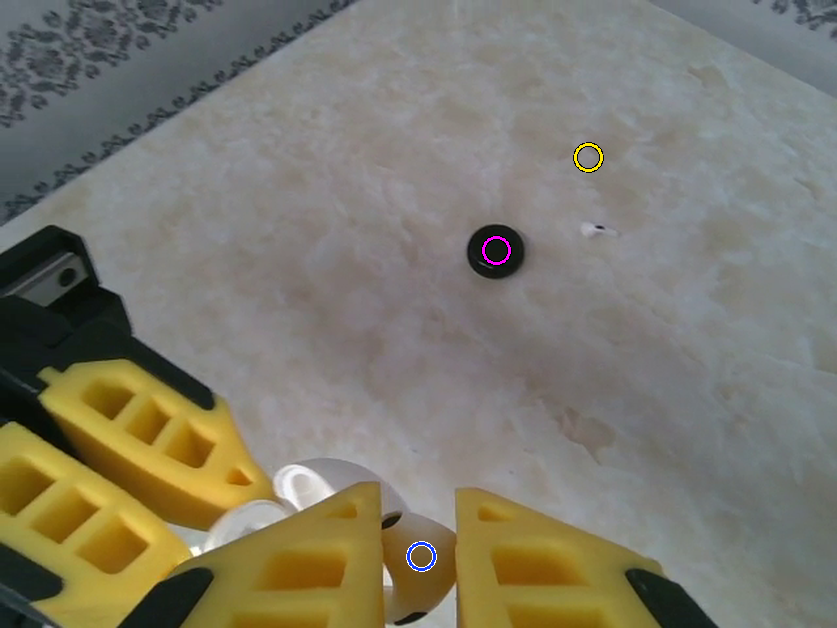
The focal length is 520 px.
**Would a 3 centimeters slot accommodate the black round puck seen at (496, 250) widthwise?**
No.

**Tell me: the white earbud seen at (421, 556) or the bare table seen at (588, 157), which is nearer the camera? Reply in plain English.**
Should be the white earbud.

